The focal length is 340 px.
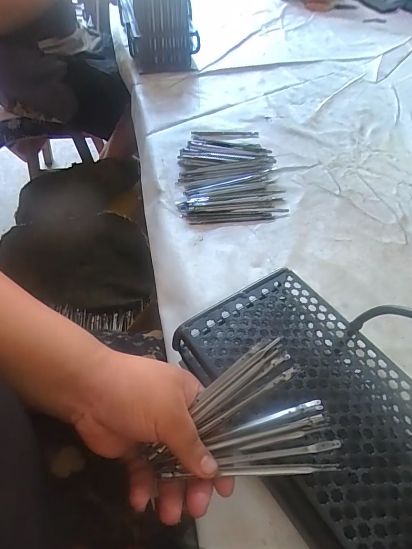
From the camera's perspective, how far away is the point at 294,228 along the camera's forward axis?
0.51 metres

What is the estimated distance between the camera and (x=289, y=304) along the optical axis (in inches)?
13.44

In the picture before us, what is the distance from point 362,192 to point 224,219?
253 mm

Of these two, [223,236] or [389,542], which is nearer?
[389,542]

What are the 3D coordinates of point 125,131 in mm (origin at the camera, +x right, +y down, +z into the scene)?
(-265, -468, 1109)

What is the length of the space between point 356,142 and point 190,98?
36.8 cm

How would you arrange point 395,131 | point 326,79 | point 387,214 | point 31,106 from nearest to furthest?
point 387,214 < point 395,131 < point 326,79 < point 31,106

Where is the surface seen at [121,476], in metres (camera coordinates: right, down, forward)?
(-0.069, 0.165, 0.275)

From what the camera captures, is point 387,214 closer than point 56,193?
Yes

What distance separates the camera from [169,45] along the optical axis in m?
0.82

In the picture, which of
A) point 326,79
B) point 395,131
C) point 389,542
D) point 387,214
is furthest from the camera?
point 326,79

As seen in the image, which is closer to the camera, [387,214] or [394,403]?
[394,403]

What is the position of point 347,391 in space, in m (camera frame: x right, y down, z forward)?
(0.119, 0.099, 0.286)

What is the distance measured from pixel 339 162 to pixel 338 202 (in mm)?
128

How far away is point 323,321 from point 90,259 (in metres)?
0.74

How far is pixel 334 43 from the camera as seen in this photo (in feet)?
3.34

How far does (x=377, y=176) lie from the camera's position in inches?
24.36

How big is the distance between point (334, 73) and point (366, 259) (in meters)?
0.63

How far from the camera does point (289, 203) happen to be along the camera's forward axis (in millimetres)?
552

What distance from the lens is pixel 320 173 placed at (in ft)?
2.01

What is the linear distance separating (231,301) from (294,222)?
0.803ft

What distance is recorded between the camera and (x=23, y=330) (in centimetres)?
25.7

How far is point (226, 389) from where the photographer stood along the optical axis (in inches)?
10.41
